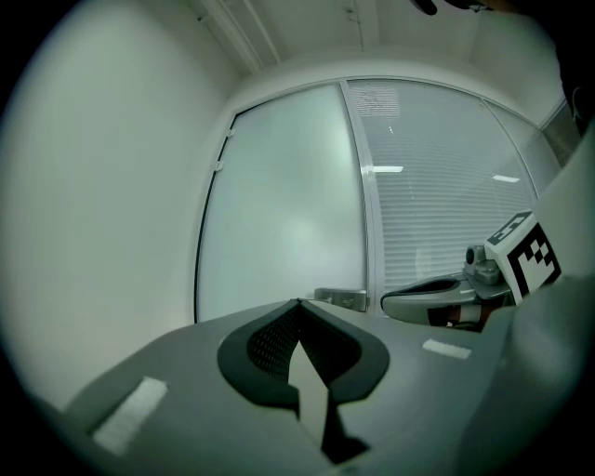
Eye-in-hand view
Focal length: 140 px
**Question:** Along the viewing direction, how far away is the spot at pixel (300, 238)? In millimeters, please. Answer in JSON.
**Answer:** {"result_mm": 520}

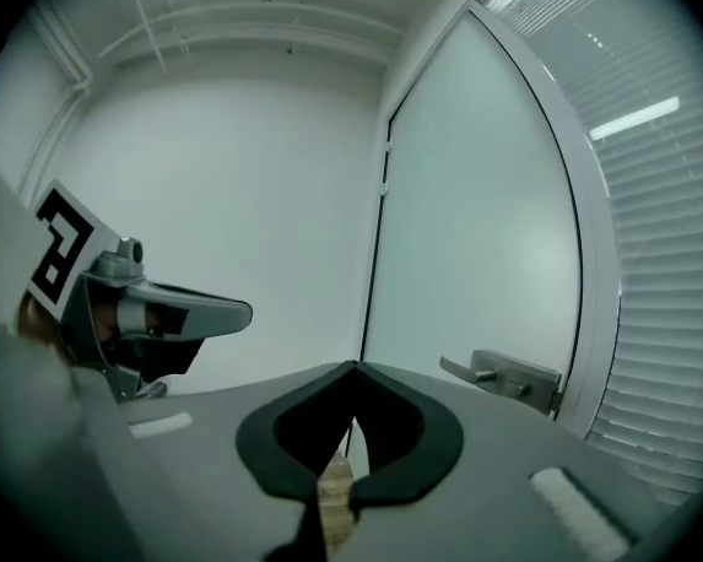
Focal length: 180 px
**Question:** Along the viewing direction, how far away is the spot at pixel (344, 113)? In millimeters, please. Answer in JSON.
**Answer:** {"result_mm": 1119}

